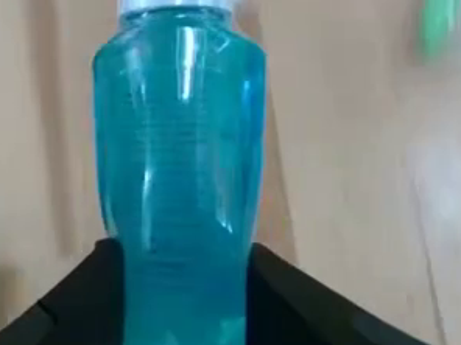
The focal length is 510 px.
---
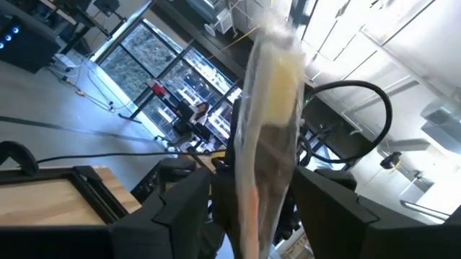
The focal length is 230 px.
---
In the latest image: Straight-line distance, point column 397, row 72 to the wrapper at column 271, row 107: 3.517 m.
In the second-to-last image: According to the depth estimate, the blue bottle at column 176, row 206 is 0.092 m from the camera.
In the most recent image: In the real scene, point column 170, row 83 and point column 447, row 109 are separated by 4.099 m, point to point.
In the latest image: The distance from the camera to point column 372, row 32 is 2.608 m.
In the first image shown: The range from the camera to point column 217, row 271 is 0.094 m.
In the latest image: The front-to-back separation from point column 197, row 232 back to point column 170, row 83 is 4.508 m.
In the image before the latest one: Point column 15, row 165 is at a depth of 0.219 m.
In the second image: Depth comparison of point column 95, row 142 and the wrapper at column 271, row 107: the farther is point column 95, row 142.
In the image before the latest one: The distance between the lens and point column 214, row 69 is 0.093 m.
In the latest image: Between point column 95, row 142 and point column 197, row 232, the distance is 3.102 m.
